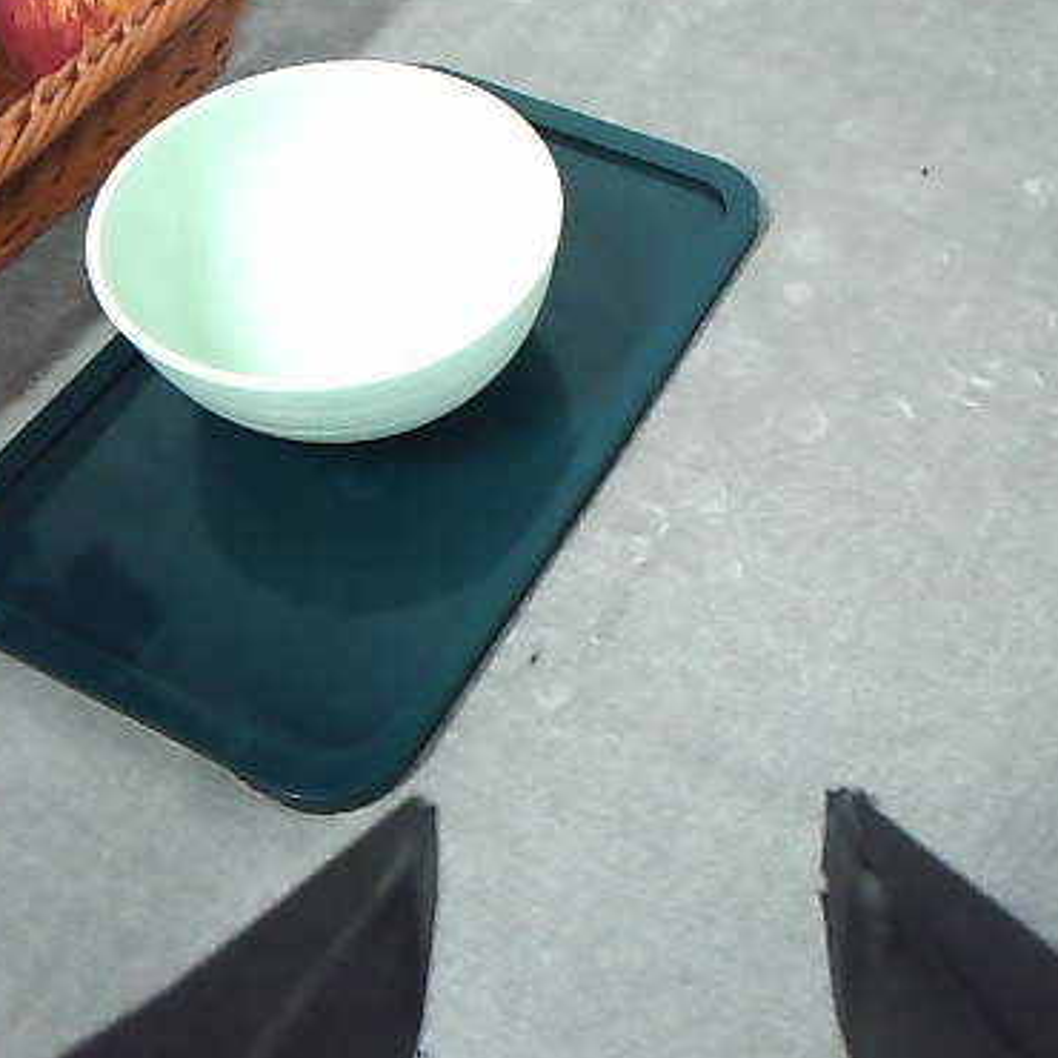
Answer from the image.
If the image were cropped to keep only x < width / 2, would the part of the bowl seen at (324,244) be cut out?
no

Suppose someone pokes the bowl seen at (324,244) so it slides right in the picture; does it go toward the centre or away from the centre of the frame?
toward the centre

